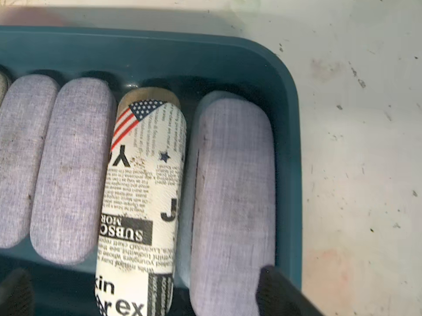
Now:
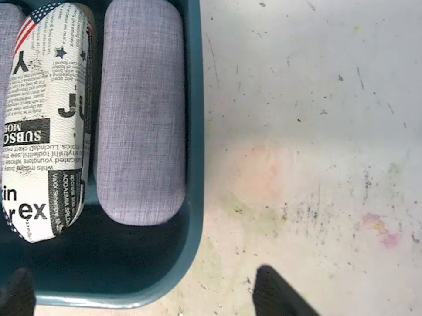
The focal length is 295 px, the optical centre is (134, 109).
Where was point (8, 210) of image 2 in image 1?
[104, 301]
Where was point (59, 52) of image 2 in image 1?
[163, 156]
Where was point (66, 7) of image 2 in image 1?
[169, 108]
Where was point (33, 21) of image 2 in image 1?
[135, 117]
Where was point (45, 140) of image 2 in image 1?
[147, 242]
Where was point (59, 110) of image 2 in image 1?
[162, 214]
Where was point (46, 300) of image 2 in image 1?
out of view
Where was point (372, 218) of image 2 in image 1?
out of view
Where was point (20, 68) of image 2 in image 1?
[121, 162]
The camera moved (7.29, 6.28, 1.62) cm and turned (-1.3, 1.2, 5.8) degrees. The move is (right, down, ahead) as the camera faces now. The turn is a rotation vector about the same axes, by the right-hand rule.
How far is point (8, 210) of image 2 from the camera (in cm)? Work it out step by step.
In image 1: (104, 301)
Lens distortion: small, but non-square pixels can throw off triangulation
Estimated depth ~ 20.4 cm
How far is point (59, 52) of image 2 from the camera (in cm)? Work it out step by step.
In image 1: (163, 156)
Lens distortion: small
Corrected for the turn = (163, 156) rotated by (1.3, -1.2, -5.8) degrees = (161, 146)
Parallax in x = 161 - 59 = 102 px
Pixels from centre = 161 - 134 = 27 px
Depth = (focal length * move right - pixels from centre * move ahead) / parallax = (295 * 7.29 - 27 * 1.62) / 102 = (2150.55 - 43.74) / 102 = 2106.81 / 102 = 20.7 cm
